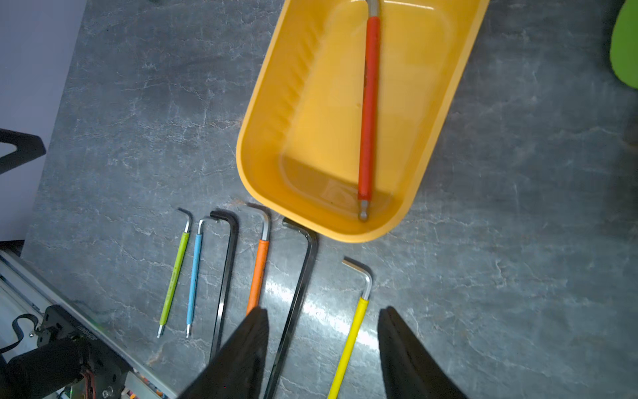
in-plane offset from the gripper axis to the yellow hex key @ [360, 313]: right: 0.040 metres and down: 0.112 metres
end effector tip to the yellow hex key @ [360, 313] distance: 0.150 metres
